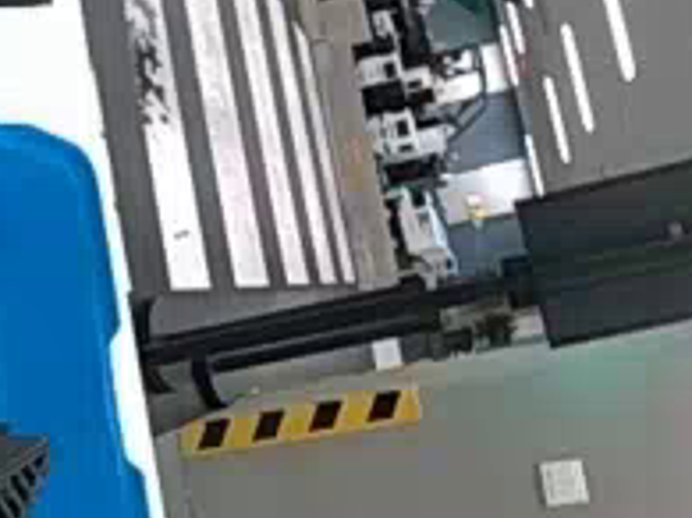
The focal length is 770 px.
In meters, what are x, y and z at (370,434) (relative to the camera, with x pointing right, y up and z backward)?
(0.076, -0.548, -2.451)

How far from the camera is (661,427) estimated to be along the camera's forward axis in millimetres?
2308

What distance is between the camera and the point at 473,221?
1001.0cm

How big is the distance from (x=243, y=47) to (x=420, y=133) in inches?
235.33

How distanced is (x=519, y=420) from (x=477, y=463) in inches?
7.25

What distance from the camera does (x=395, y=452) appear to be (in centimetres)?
243.5

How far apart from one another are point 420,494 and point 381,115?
7893 mm

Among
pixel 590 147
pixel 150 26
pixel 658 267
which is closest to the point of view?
pixel 658 267

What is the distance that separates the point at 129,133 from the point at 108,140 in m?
0.179

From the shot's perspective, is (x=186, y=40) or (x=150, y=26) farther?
(x=186, y=40)

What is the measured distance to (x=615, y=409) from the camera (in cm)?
233.2

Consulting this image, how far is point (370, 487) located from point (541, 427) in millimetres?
556

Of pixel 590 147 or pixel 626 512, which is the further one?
pixel 590 147

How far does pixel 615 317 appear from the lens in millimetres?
1716

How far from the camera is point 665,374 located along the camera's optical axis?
7.589 feet

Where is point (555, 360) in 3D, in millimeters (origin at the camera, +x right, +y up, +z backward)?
(642, -308, -2401)

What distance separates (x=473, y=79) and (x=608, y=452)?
8267 millimetres

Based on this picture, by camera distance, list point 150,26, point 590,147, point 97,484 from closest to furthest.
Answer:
point 97,484 < point 150,26 < point 590,147

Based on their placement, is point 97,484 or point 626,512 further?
point 626,512

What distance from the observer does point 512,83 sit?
9949 millimetres

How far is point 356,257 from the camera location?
7262mm

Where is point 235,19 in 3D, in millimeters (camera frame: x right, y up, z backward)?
(-621, 1353, -4262)

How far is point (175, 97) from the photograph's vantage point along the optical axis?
3.112 metres
